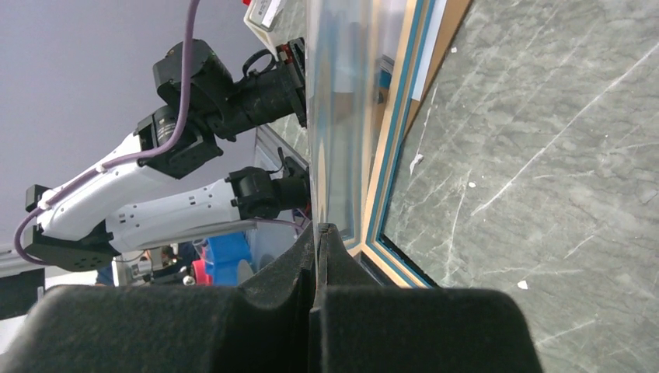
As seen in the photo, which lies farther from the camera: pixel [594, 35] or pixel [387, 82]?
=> pixel [387, 82]
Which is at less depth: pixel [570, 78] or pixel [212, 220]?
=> pixel [570, 78]
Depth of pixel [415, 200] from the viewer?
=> about 16.8 inches
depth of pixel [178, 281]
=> about 57.2 inches
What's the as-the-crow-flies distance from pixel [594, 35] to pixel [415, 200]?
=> about 9.4 inches
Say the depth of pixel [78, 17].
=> about 23.5 inches
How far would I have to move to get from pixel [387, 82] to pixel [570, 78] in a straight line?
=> about 8.1 inches
